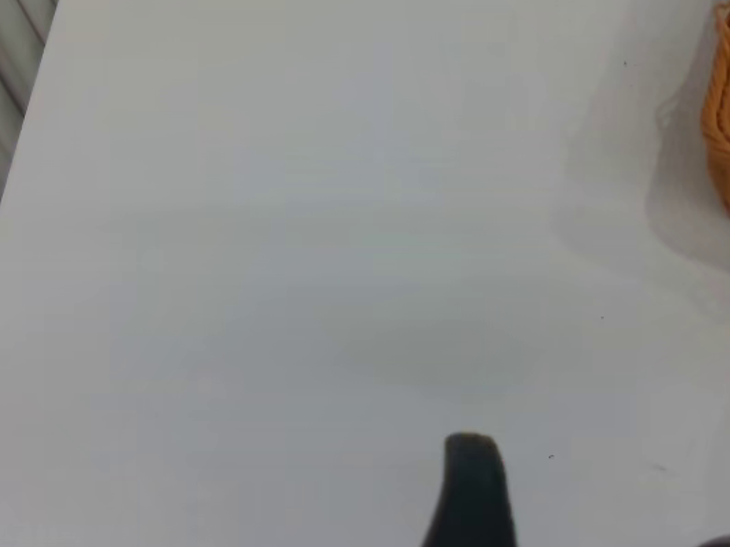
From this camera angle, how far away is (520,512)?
44.7cm

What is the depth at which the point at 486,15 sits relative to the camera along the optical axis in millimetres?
638

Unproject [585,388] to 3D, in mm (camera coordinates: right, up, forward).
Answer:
(127, -67, 481)

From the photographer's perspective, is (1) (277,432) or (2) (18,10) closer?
(1) (277,432)

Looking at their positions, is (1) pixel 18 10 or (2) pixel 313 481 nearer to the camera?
(2) pixel 313 481

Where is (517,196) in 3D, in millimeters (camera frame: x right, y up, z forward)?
(101, 51, 556)

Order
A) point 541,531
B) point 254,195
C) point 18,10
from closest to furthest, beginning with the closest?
point 541,531 < point 254,195 < point 18,10

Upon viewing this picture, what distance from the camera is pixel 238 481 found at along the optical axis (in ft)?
1.55

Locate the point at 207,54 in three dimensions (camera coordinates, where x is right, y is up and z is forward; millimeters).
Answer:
(-117, 164, 639)

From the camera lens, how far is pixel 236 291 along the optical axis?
1.760 ft

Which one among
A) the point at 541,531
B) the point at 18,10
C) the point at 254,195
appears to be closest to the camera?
the point at 541,531

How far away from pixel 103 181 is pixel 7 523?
233mm

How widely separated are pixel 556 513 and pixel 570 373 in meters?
0.08

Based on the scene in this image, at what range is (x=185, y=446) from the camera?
19.17 inches

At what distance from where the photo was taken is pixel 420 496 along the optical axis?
45.8 centimetres

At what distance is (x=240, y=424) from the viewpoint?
1.611 feet

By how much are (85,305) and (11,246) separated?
7.4cm

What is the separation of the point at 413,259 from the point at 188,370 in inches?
6.15

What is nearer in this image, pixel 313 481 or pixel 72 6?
pixel 313 481

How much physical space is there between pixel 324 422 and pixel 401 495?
62mm

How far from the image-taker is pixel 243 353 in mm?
514

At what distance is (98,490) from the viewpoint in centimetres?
47.8

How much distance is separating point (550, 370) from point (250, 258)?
0.669ft
